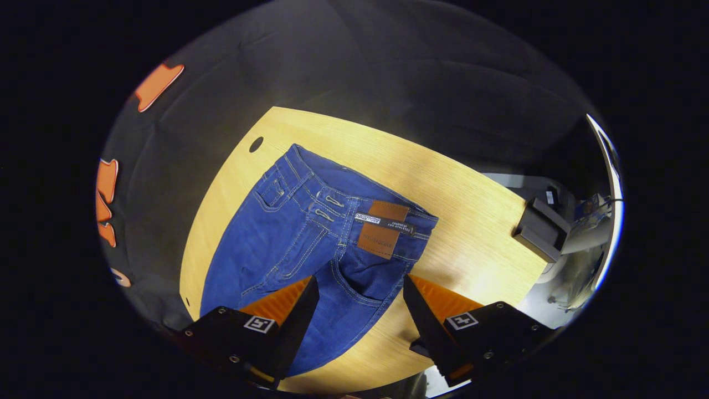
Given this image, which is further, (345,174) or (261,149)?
(261,149)

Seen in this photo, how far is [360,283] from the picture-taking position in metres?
0.171

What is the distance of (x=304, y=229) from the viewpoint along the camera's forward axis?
0.228m

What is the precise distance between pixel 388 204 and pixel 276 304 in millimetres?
147

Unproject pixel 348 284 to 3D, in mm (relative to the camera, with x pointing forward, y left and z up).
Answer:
(171, 8, -97)

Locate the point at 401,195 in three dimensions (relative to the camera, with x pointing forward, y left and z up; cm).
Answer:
(21.0, -5.5, 1.2)

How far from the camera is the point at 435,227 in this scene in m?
0.187

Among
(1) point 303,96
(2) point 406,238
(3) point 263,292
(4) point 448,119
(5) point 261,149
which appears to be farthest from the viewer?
(4) point 448,119

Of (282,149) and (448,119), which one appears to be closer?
(282,149)

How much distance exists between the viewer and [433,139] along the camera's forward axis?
786 millimetres

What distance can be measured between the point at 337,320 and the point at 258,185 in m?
0.295

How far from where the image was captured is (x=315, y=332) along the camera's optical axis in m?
0.165

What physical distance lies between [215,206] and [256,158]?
203 millimetres

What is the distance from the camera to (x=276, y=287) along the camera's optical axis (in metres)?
0.208

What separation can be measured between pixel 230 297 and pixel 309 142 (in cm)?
39.5

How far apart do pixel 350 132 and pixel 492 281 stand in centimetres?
33.2

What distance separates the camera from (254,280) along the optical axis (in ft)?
0.741

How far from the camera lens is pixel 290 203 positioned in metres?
0.259

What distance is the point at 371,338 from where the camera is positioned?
153mm

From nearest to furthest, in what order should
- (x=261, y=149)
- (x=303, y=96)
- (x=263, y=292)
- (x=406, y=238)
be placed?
1. (x=406, y=238)
2. (x=263, y=292)
3. (x=261, y=149)
4. (x=303, y=96)

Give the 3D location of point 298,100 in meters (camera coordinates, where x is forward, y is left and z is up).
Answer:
(0.499, 0.200, 0.413)

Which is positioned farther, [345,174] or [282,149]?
[282,149]

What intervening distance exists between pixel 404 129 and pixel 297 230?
0.748 metres
